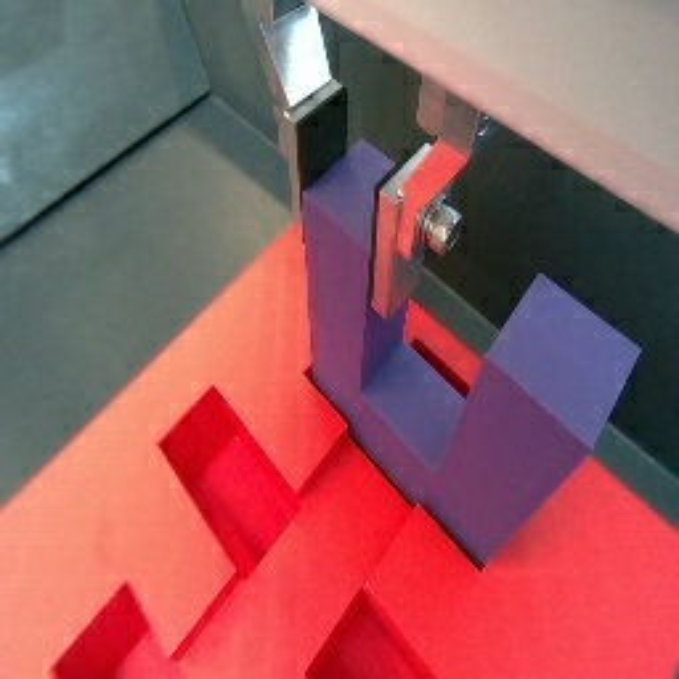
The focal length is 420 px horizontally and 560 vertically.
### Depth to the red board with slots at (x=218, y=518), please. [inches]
8.8 inches

